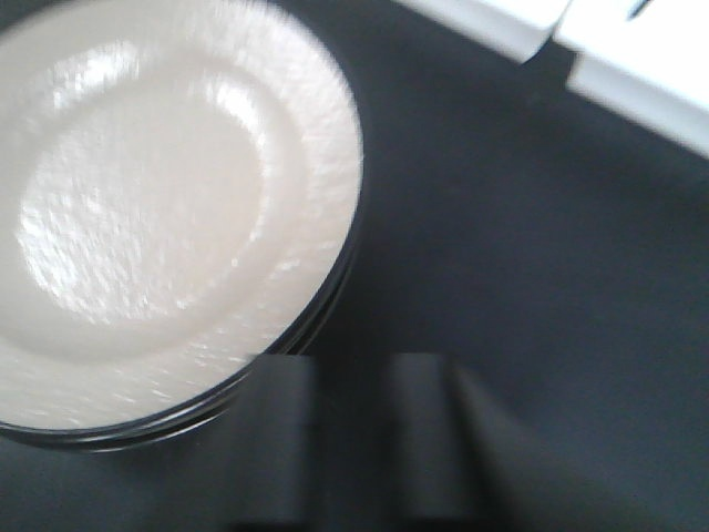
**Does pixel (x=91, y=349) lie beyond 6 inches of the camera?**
Yes.

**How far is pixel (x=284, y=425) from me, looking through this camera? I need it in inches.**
It's about 3 inches away.

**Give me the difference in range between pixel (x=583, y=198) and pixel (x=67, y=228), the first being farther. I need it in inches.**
Roughly 2 inches.

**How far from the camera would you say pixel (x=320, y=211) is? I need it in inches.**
Its depth is about 10 inches.

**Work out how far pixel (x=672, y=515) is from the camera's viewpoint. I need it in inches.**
Roughly 10 inches from the viewpoint.

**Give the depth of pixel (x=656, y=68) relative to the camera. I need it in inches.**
11 inches or so.

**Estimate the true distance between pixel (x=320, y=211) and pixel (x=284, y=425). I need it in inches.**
Roughly 7 inches.

